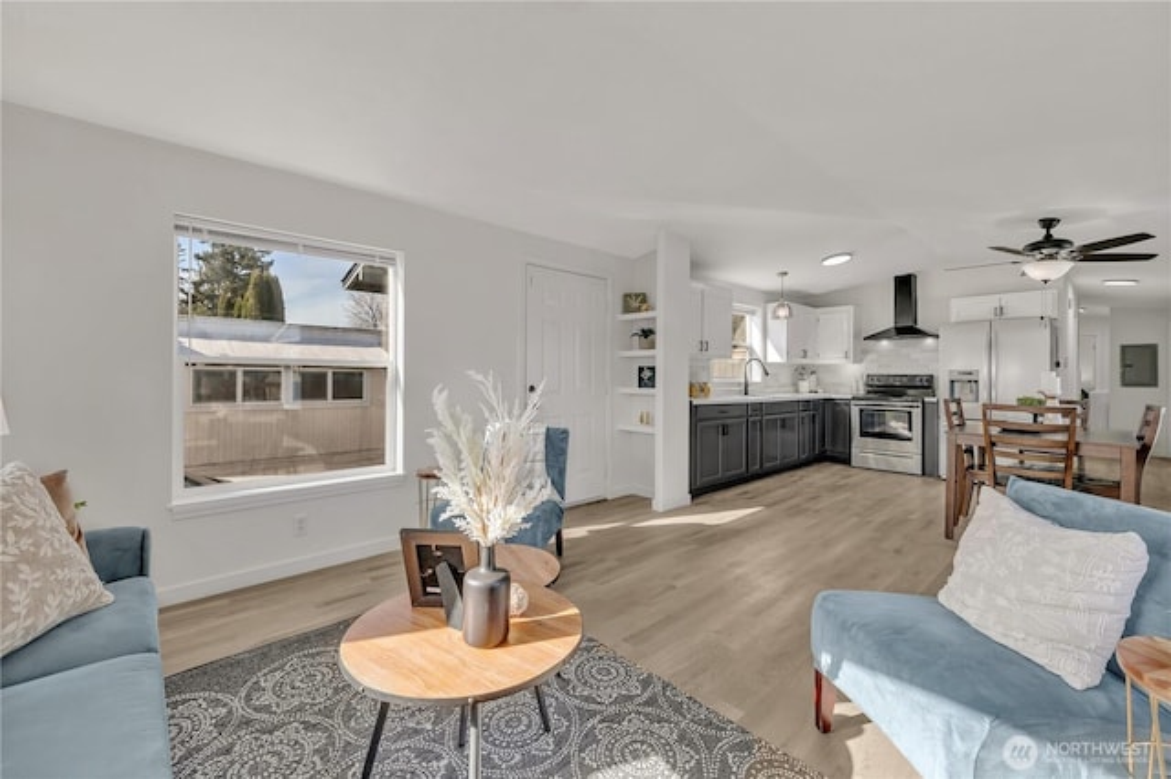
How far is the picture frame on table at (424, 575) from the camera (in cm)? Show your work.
Edge pixels: (402, 560), (478, 560)
Real span: about 22.5 cm
Span in the image = 478 - 402 = 76 px
Focal length: about 520 px
Distance from the camera = focal length * real span / span in the image = 520 * 22.5 / 76 = 153.9 cm
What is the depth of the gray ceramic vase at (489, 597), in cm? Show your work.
Edge pixels: (488, 545), (485, 648)
Real span: about 27.2 cm
Span in the image = sqrt((488 - 485)^2 + (648 - 545)^2) = 103 px
Distance from the camera = focal length * real span / span in the image = 520 * 27.2 / 103 = 137.3 cm
